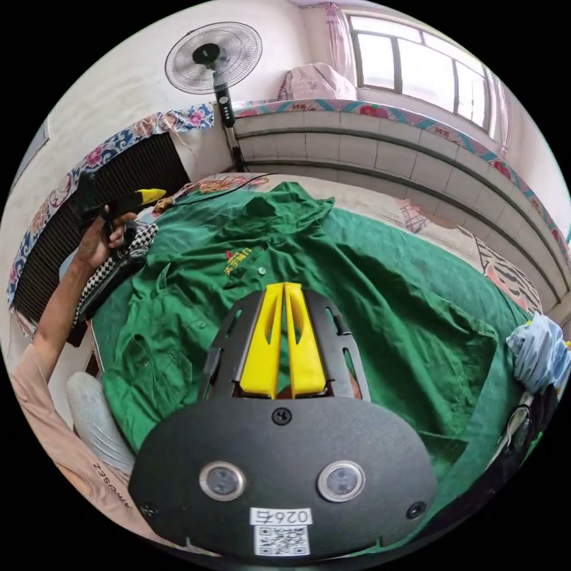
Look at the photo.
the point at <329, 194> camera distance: 61.4 centimetres.
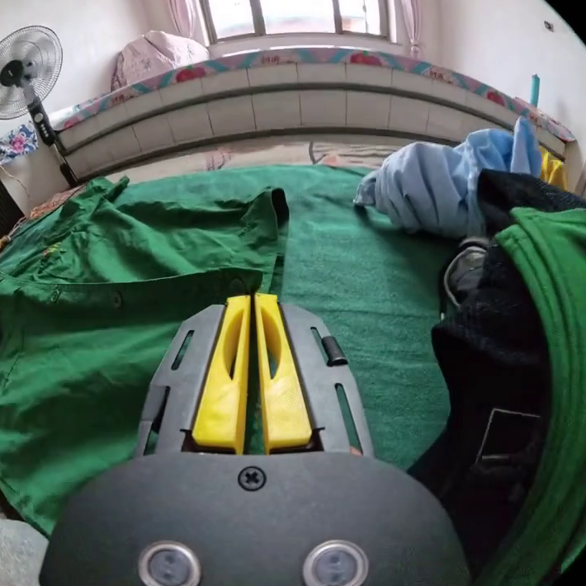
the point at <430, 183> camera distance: 33.9 centimetres.
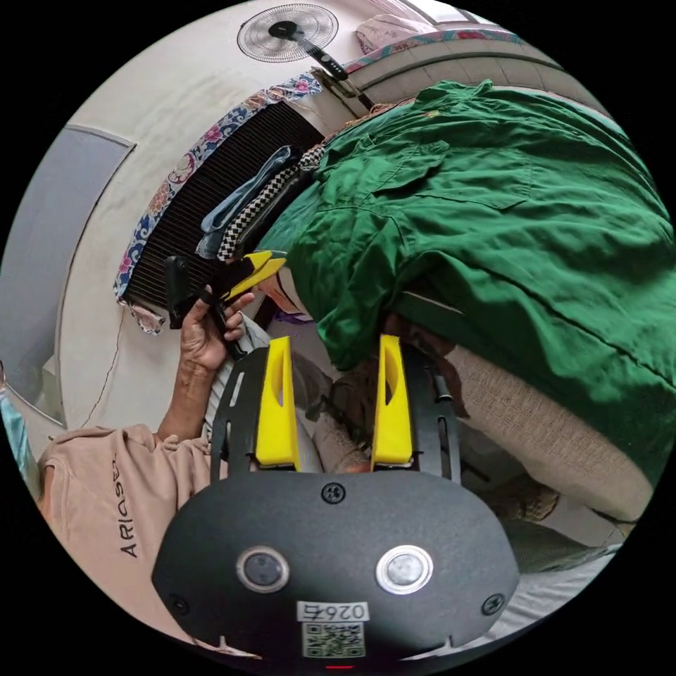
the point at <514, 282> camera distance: 10.6 centimetres.
